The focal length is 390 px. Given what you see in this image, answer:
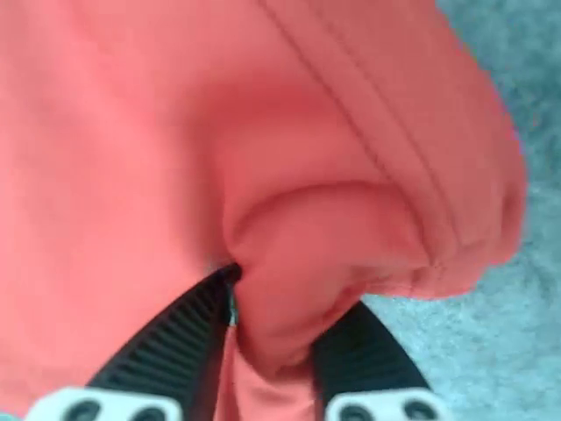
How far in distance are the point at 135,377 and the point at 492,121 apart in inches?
3.88

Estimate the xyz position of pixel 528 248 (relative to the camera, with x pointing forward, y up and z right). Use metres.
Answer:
(0.111, -0.011, 0.067)

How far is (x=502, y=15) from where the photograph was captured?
0.091m

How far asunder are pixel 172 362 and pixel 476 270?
83 mm

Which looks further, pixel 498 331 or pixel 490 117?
pixel 498 331

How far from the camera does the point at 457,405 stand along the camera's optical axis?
136mm

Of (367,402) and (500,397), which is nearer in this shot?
(367,402)

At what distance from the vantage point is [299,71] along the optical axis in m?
0.095

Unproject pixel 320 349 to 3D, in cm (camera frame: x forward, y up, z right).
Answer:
(9.4, -3.3, 0.7)

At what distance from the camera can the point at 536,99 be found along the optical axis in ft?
0.319

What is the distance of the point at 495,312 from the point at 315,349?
0.204 ft

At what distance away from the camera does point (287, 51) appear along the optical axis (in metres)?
0.094

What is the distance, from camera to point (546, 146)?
0.331 ft

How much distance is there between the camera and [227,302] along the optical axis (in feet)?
0.375

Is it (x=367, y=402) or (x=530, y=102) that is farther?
(x=530, y=102)

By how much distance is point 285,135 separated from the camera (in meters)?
0.101

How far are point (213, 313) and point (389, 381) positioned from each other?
4.7 cm

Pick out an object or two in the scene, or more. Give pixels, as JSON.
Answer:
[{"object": "red shirt", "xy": [262, 175]}]
